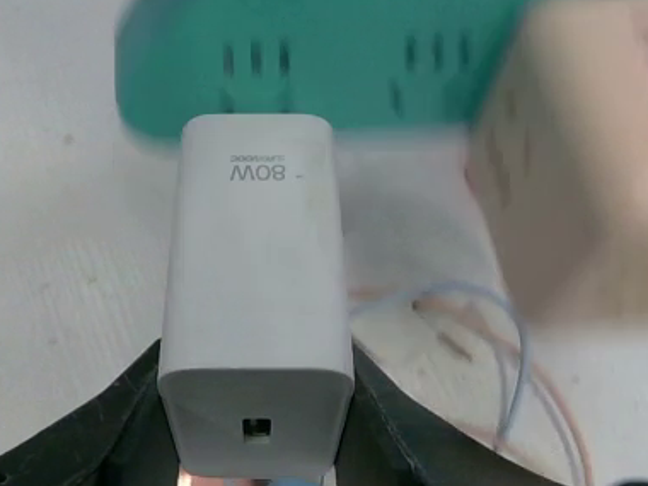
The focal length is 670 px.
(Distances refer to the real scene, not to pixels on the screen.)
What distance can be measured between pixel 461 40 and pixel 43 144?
21.5 cm

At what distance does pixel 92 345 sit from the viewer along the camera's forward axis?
11.18 inches

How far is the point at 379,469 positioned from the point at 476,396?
211 mm

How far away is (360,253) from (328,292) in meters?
0.181

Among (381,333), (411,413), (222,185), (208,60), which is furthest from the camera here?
(381,333)

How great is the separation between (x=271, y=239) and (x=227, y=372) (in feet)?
0.084

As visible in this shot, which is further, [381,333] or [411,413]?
[381,333]

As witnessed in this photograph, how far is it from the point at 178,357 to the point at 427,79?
3.46 inches

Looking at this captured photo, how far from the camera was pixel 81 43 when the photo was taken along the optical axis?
0.304 m

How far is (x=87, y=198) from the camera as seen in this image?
0.293 metres

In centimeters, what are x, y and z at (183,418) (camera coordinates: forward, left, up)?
(11.8, 2.5, -3.2)

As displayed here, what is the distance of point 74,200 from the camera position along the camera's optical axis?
29.3 centimetres

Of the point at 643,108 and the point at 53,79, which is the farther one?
the point at 53,79

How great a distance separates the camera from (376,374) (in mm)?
119

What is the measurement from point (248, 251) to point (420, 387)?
0.190 meters

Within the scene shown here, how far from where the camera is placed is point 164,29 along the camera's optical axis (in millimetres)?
140

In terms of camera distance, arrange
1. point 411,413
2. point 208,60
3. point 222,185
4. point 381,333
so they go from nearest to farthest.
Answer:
point 411,413 < point 222,185 < point 208,60 < point 381,333

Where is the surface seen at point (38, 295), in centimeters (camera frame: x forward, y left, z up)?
(28.6, 12.6, -2.3)

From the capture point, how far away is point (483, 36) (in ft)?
0.488

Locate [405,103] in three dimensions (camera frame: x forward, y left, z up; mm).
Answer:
(161, -19, 33)

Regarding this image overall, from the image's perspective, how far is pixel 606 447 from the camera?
28.9 centimetres

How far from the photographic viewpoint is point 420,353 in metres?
0.290

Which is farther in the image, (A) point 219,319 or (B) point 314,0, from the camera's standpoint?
(B) point 314,0
